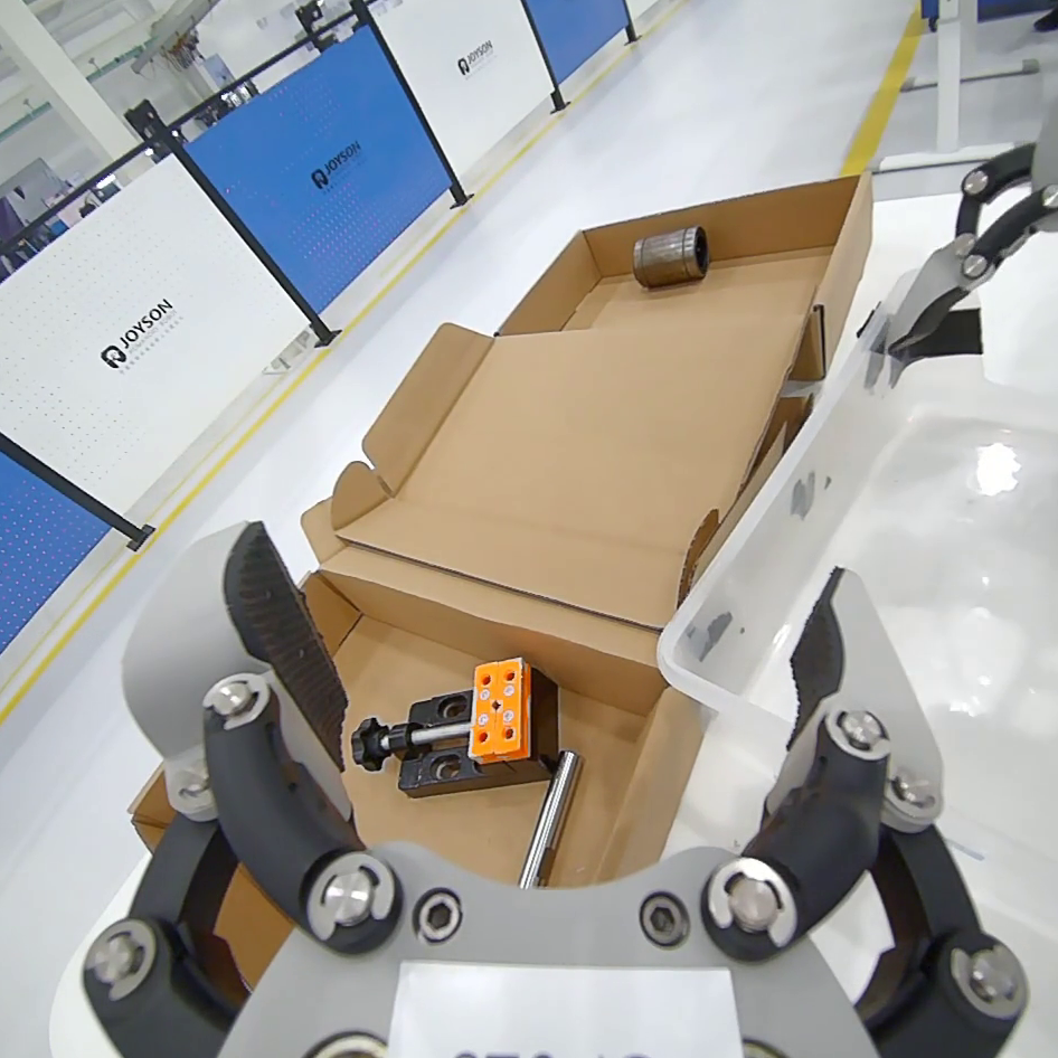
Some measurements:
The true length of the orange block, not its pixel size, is 5.6 cm.
